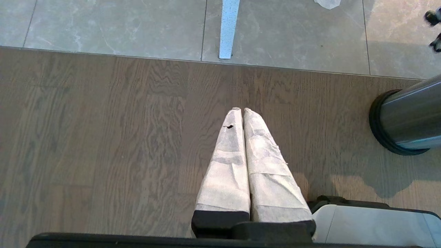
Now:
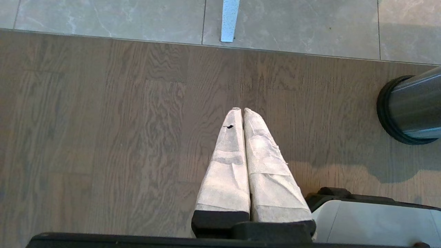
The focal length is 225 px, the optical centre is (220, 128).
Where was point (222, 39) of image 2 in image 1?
[220, 56]
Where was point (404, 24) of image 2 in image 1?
[391, 42]
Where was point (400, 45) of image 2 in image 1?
[388, 61]
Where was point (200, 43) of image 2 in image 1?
[200, 60]
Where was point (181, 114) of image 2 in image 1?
[181, 127]
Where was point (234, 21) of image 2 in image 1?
[232, 39]
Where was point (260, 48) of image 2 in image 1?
[256, 64]
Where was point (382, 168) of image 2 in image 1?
[378, 178]
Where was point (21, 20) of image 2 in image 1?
[31, 39]
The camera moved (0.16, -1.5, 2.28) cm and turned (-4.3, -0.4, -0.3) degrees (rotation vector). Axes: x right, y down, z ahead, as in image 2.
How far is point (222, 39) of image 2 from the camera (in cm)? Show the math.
Same point in image 1: (220, 56)
Lens distortion: small
Corrected for the turn = (220, 56) rotated by (4.3, 0.4, 0.3) degrees = (222, 37)
Shift in y = 37 − 39 = -2 px, too small to triangulate
Depth ≈ 73.4 cm
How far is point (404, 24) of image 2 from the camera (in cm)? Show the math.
Same point in image 1: (391, 42)
Lens distortion: small
Corrected for the turn = (391, 42) rotated by (4.3, 0.4, 0.3) degrees = (400, 22)
Shift in x = 400 − 404 = -4 px, too small to triangulate
Depth ≈ 78.1 cm
